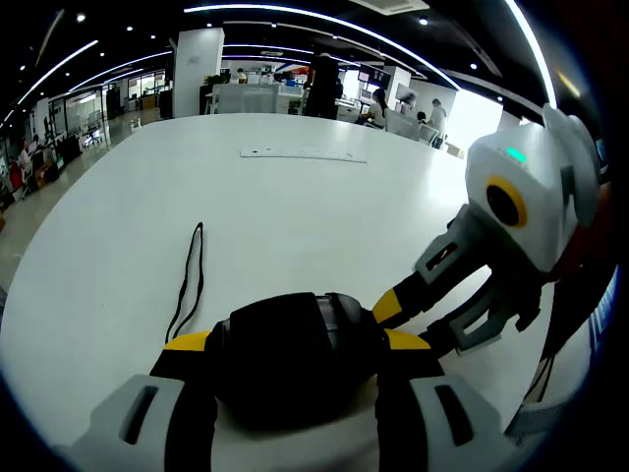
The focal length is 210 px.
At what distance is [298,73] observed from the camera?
13.994ft

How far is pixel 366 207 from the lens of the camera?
30.5cm

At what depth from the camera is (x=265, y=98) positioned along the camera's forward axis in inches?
50.72

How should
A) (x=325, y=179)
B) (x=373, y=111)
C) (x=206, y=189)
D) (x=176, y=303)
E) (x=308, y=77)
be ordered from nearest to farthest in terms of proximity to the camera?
1. (x=176, y=303)
2. (x=206, y=189)
3. (x=325, y=179)
4. (x=308, y=77)
5. (x=373, y=111)

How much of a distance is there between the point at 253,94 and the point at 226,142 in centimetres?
118.9

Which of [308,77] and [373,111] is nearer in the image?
[308,77]

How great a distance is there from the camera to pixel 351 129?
818mm

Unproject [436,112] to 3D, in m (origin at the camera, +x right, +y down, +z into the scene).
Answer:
(2.657, -2.604, 2.998)

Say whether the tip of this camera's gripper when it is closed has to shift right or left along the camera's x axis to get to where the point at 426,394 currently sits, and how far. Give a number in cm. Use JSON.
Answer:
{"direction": "right", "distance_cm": 3.6}

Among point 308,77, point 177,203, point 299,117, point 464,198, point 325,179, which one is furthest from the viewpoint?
point 308,77

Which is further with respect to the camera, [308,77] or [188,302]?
[308,77]

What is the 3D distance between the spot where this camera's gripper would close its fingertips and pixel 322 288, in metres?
0.07

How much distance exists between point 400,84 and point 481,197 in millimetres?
4841

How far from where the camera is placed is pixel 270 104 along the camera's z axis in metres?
1.32

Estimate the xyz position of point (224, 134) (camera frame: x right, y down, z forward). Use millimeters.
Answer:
(-229, -299, 498)

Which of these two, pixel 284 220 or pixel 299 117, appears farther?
pixel 299 117

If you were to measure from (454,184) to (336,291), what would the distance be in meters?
0.67

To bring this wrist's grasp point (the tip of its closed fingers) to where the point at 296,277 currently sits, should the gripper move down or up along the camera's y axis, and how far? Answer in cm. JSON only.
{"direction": "up", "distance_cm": 2.5}

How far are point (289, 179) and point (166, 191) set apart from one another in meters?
0.20

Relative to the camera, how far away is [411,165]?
575 millimetres

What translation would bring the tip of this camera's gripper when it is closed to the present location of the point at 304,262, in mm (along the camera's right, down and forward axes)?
(-6, -38, 88)

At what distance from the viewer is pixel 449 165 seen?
33.22 inches

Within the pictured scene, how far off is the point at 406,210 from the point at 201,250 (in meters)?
0.31

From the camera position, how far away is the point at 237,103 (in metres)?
1.24

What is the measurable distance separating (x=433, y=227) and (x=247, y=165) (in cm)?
34.8

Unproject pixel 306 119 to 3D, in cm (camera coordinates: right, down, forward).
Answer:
(0.0, -53.9, 81.4)

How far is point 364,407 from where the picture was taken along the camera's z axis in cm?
10.9
